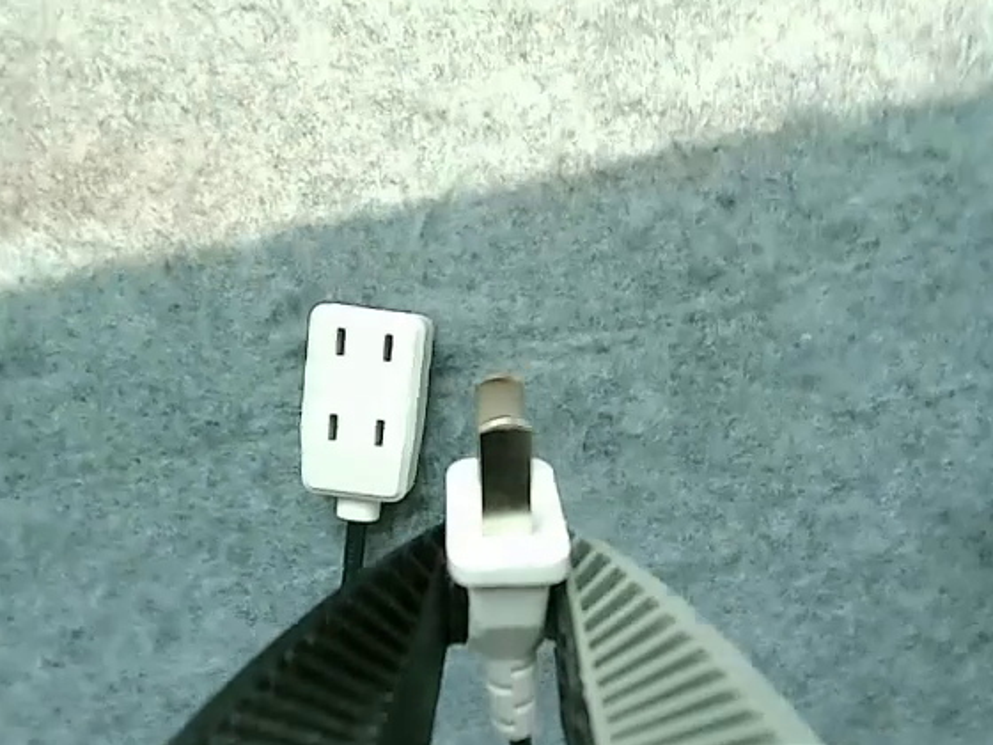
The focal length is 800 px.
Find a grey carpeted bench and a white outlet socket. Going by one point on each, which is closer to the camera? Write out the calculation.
Grey carpeted bench: at (807, 353), depth: about 23.4 cm
White outlet socket: at (366, 401), depth: about 20.5 cm
Comparison: 20.5 < 23.4
Closer: white outlet socket
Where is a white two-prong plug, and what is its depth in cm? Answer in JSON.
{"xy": [506, 534], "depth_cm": 11.4}
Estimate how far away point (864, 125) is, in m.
0.229
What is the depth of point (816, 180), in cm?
22.9
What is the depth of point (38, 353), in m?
0.217
